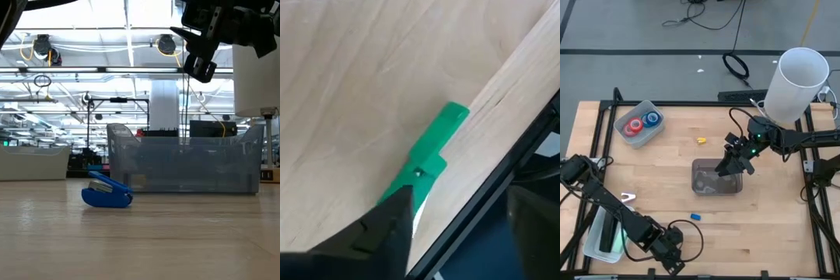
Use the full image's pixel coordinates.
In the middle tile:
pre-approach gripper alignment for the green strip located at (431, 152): 0.01 meters to the left / 0.01 meters up
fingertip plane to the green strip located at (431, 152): 0.02 meters
